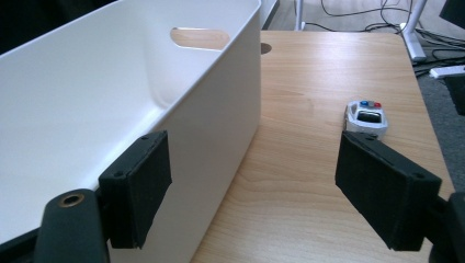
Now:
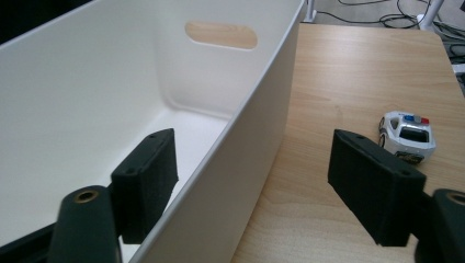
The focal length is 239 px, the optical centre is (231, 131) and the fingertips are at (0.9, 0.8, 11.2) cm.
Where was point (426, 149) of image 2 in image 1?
[379, 128]
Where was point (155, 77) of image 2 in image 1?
[144, 79]
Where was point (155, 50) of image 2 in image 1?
[144, 55]
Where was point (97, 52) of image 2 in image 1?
[92, 55]
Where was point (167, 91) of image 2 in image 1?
[156, 92]
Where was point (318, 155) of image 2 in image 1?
[290, 140]
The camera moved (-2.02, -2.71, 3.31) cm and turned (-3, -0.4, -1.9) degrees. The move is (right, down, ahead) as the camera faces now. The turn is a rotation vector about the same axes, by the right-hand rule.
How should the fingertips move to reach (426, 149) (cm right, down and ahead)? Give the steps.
In image 1: (379, 128)
Lens distortion: small
Corrected for the turn = (379, 128) rotated by (3, 0.4, 1.9) degrees = (382, 120)
Disparity in x = 382 - 426 = -44 px
Pixels from centre = 382 - 231 = 151 px
Depth = (focal length · move right - pixels from centre · move ahead) / disparity = (239 · (-2.02) - 151 · 3.31) / (-44) = (-482.78 - 499.81) / (-44) = -982.59 / (-44) = 22.3 cm
Right of the camera ≈ 18.4 cm
Down from the camera ≈ 1.7 cm
From the fingertips = (right, down, depth) - fingertips = (18.4, 1.7, 22.3) - (0.9, 0.8, 11.2) = (17.5, 0.9, 11.1) cm
Between the fingers? no
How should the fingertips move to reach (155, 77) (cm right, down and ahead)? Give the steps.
In image 1: (144, 79)
Lens distortion: small
Corrected for the turn = (144, 79) rotated by (3, 0.4, 1.9) degrees = (147, 63)
Disparity in y = 63 - 77 = -14 px
Pixels from centre = 63 - 131 = -68 px
Depth = (focal length · move down - pixels from centre · move ahead) / disparity = (239 · (-2.71) - (-68) · 3.31) / (-14) = (-647.69 - (-225.08)) / (-14) = -422.61 / (-14) = 30.2 cm
Right of the camera ≈ -9.7 cm
Down from the camera ≈ -7.0 cm
From the fingertips = (right, down, depth) - fingertips = (-9.7, -7.0, 30.2) - (0.9, 0.8, 11.2) = (-10.6, -7.8, 19.0) cm
Between the fingers? no
